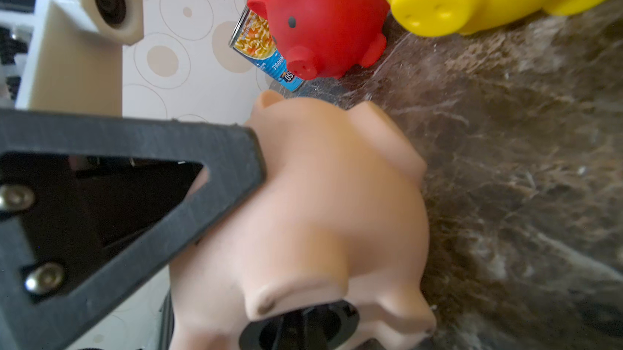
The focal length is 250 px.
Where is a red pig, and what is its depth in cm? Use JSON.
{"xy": [323, 5], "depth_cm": 18.4}
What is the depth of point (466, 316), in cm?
9.6
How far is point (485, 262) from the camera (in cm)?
9.7
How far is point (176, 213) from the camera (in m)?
0.069
